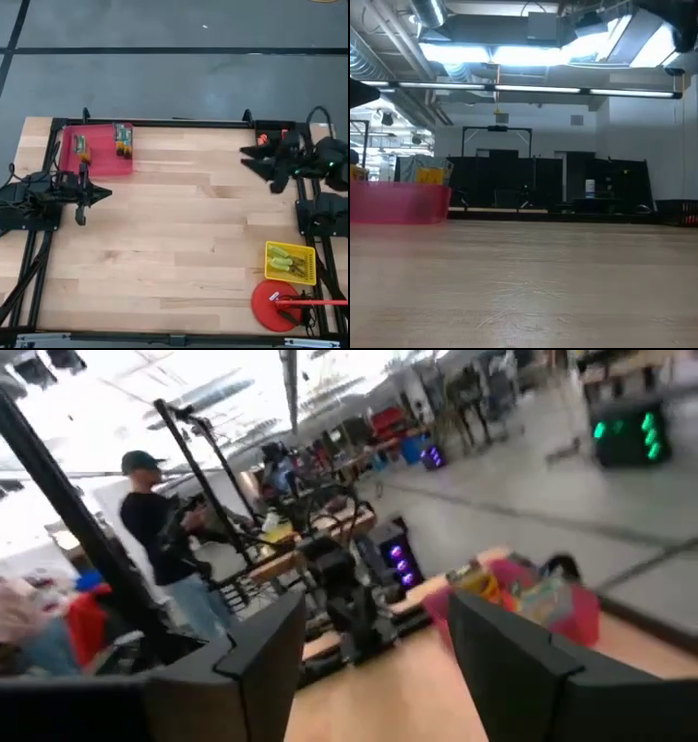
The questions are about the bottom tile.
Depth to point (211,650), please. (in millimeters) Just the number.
67

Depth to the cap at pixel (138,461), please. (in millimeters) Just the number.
2152

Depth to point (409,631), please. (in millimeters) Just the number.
735

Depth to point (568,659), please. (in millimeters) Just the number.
63

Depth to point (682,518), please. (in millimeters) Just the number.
2030

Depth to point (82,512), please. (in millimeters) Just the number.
628

